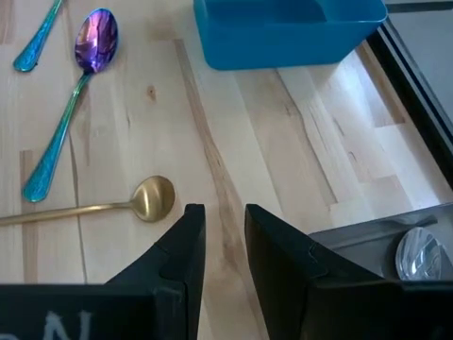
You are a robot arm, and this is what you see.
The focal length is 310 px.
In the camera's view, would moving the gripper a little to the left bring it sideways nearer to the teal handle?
yes

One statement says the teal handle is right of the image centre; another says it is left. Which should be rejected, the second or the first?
the first

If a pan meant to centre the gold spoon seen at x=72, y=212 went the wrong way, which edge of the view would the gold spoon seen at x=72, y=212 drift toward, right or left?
left

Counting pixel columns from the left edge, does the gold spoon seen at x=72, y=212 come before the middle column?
yes

